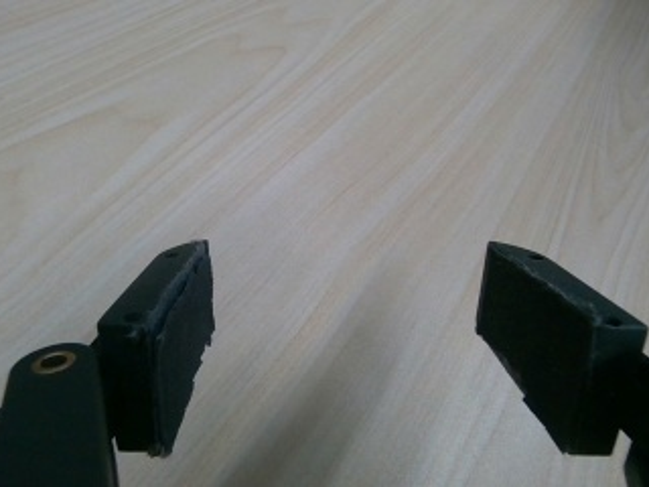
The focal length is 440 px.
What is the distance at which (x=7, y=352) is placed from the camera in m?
0.118

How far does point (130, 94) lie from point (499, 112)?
0.178m

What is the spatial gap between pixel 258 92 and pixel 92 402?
16.7 centimetres

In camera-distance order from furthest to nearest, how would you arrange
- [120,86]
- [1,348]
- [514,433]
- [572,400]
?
1. [120,86]
2. [514,433]
3. [1,348]
4. [572,400]

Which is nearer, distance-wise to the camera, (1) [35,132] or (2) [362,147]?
(1) [35,132]

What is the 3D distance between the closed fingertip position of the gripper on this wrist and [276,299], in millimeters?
40

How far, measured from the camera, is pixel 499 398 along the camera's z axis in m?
0.144

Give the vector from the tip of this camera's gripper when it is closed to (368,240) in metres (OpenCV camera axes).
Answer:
(0.011, -0.009, 0.053)

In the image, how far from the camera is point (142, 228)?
0.485ft

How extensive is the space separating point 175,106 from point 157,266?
0.118 metres

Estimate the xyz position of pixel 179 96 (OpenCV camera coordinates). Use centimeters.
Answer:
(-6.2, -6.3, 18.5)

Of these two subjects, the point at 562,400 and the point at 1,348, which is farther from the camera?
the point at 1,348

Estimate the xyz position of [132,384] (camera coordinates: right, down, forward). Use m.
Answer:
(-0.029, 0.022, 0.066)

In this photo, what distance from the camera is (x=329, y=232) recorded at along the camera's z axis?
0.165m

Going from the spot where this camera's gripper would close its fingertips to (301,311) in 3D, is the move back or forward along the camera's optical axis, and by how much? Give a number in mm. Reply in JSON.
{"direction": "forward", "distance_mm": 31}

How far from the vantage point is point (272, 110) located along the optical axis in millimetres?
193

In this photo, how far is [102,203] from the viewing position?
0.490 feet

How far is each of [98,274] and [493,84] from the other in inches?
8.56

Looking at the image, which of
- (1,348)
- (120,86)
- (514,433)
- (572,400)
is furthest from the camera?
(120,86)

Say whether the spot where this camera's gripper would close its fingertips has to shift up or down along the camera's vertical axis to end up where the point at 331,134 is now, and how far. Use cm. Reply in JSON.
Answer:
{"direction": "up", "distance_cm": 5.5}

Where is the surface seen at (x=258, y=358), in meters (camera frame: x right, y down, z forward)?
(-0.020, 0.035, 0.134)

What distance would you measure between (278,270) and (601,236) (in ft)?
0.474

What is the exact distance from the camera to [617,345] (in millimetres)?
68

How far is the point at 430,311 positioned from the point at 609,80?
0.711ft

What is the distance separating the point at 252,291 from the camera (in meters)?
0.145

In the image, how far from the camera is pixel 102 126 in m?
0.167

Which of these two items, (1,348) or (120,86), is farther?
(120,86)
